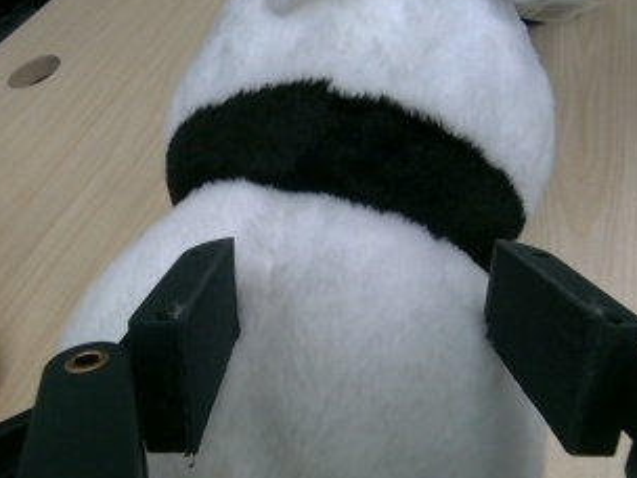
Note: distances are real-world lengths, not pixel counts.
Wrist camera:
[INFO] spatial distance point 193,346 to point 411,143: 87 mm
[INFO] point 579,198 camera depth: 228 mm
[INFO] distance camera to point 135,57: 394 mm
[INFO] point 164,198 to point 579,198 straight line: 235 mm
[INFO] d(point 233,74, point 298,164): 41 mm
